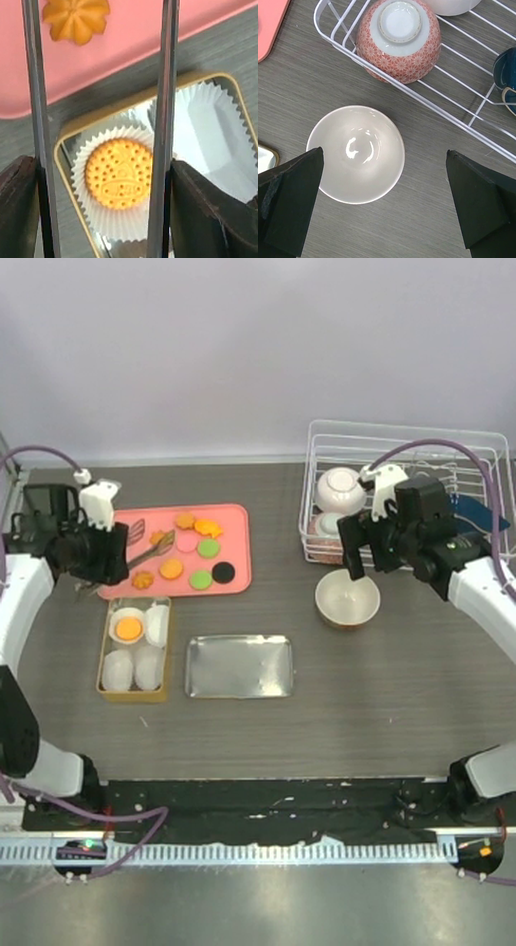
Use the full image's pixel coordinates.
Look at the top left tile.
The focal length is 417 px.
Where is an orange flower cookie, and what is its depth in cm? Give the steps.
Location: (75, 11)
Edges: (45, 6), (106, 15)
Apparent size = sqrt((106 - 45)**2 + (15 - 6)**2) = 62 px
Real size ~ 4.0 cm
Distance from the camera = focal length * real size / apparent size = 417 * 4.0 / 62 = 26.9 cm
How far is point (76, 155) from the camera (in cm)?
26.0
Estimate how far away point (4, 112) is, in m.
0.271
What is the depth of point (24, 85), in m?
0.276
